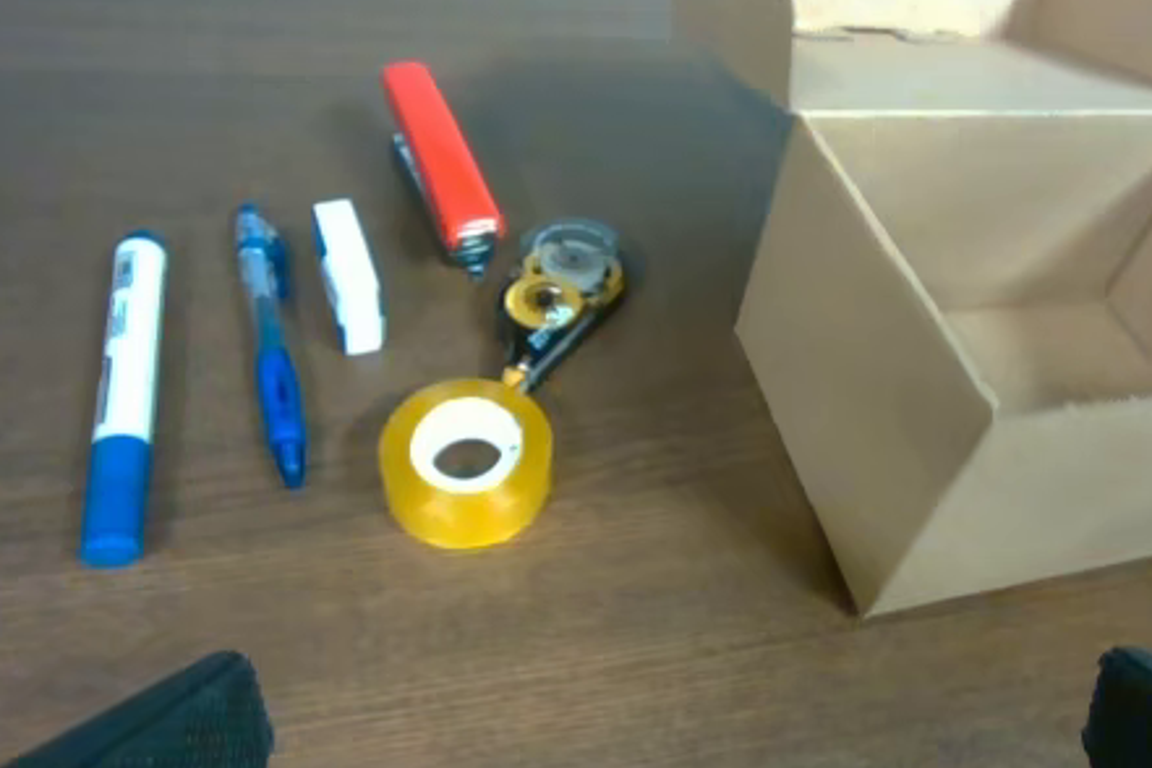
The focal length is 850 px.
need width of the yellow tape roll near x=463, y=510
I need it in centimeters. Approximately 5.2 centimeters.
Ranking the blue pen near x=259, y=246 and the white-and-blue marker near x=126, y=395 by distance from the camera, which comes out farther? The blue pen.
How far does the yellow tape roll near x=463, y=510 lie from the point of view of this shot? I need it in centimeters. Approximately 25.7 centimeters.
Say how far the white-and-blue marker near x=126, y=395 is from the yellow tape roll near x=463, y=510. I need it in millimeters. Approximately 115 millimeters.
